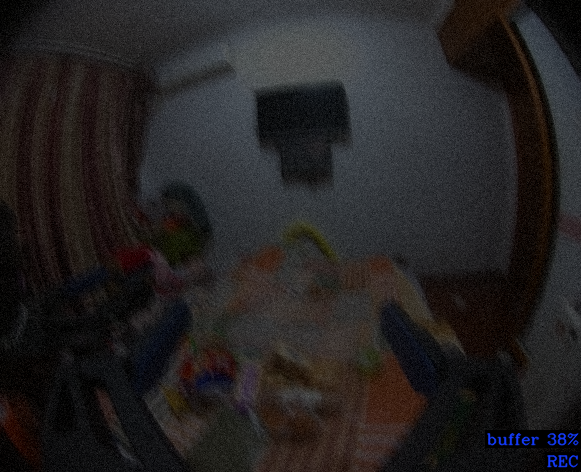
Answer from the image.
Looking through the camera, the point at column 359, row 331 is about 0.47 metres away.
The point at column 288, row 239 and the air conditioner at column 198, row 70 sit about 1.79 metres from each other.
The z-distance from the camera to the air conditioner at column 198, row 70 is 1.50 metres.
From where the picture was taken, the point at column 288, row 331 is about 0.52 metres away.
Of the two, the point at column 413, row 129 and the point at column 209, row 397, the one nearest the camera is the point at column 209, row 397.
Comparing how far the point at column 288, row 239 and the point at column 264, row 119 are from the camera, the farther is the point at column 288, row 239.
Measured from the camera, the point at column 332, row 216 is 1.77 metres away.
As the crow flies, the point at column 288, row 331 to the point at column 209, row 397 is 0.27 metres.
